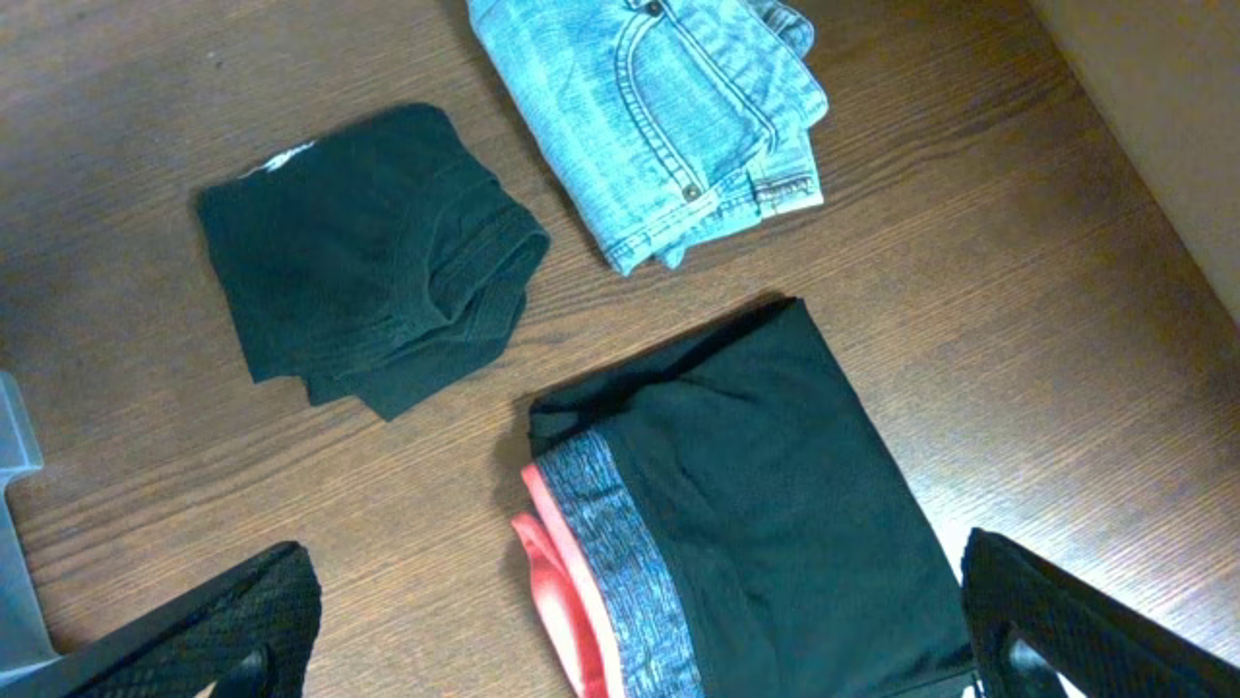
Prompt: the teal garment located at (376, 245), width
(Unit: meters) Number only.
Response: 0.166

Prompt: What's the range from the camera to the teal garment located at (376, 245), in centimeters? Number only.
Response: 33.7

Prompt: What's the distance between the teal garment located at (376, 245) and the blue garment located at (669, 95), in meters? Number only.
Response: 0.180

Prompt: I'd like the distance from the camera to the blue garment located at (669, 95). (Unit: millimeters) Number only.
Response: 351

